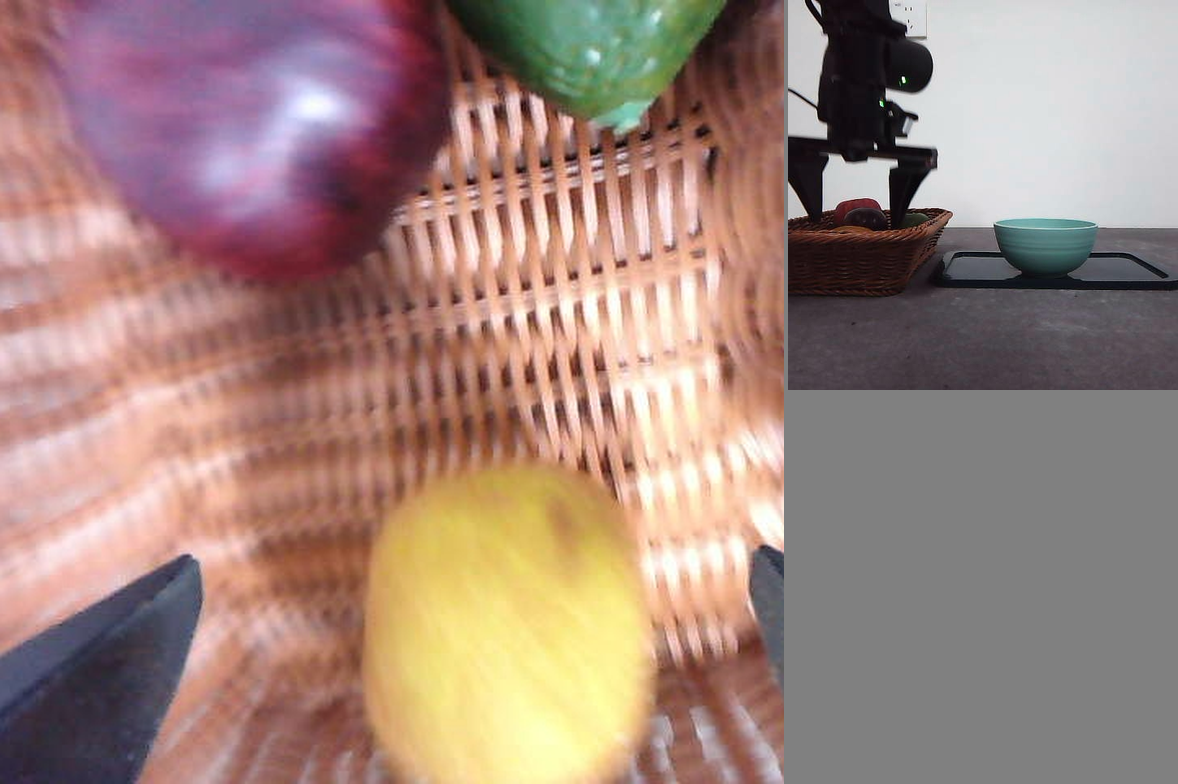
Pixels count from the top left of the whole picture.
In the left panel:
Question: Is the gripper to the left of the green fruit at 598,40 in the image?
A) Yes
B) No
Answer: A) Yes

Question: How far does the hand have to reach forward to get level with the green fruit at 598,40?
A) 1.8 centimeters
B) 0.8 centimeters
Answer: A) 1.8 centimeters

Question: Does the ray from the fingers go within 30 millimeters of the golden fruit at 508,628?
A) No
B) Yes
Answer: B) Yes

